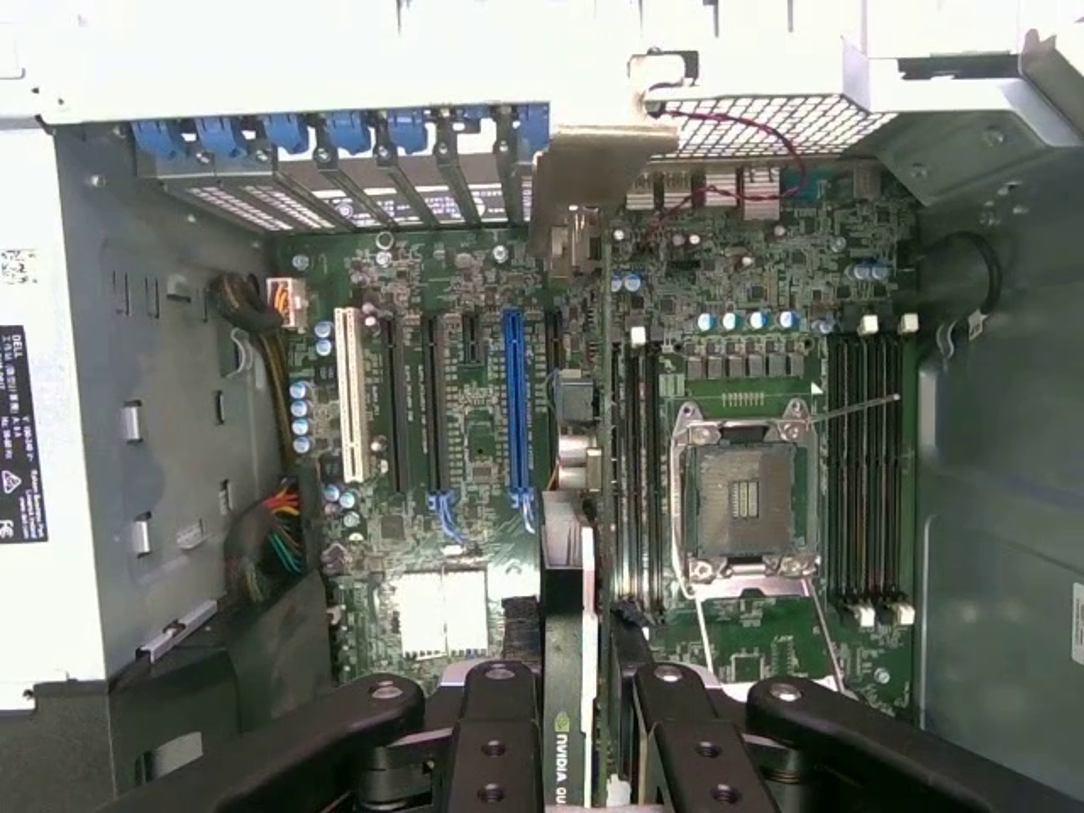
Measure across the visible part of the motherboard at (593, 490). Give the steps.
Physical size ≈ 31.1 cm
Edges: (308, 527), (913, 449)
Size in pixels = √((913 - 308)² + (527 - 449)²) = 610 px
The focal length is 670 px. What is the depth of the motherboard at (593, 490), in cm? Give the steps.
Depth = focal length × physical size / size in pixels = 670 × 31.1 / 610 = 34.2 cm
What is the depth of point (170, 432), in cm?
24.2
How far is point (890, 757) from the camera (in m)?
0.083
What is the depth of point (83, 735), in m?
0.199
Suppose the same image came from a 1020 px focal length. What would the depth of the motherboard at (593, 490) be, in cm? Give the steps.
Depth = focal length × physical size / size in pixels = 1020 × 31.1 / 610 = 52.0 cm
